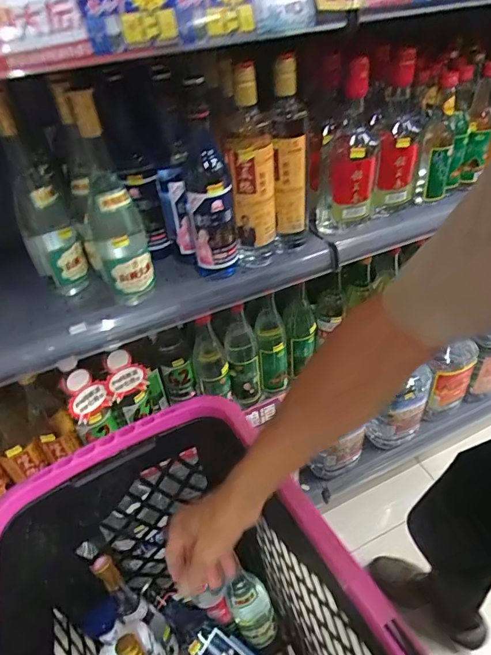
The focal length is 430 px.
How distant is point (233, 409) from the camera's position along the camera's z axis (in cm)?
68.2

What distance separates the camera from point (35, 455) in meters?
0.71

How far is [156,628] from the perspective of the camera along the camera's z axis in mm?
666

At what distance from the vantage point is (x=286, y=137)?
0.58 m

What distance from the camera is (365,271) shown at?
84.0 centimetres

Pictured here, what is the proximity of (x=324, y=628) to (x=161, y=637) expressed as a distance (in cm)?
27.4

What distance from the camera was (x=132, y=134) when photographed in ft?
2.09

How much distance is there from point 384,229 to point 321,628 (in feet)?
1.94

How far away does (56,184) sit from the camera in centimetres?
66.3

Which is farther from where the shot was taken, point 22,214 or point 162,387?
point 162,387

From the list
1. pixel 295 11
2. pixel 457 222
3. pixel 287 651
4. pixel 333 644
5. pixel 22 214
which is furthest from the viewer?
pixel 287 651

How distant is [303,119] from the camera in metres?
0.58

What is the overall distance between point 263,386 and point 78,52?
62.7 cm

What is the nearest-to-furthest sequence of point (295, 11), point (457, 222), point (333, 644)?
point (457, 222) → point (295, 11) → point (333, 644)

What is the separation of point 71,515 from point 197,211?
480mm

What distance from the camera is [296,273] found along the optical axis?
700 millimetres

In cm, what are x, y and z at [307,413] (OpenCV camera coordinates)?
(5.7, 7.9, 40.1)

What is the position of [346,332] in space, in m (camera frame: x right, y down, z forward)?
(0.091, 0.004, 0.391)

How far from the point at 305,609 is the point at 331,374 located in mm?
395

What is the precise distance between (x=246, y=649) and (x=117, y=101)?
812 millimetres

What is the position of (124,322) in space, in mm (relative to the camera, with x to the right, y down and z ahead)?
(-171, -8, 610)

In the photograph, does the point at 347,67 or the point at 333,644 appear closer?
the point at 333,644

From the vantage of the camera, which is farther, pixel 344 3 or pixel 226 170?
pixel 226 170
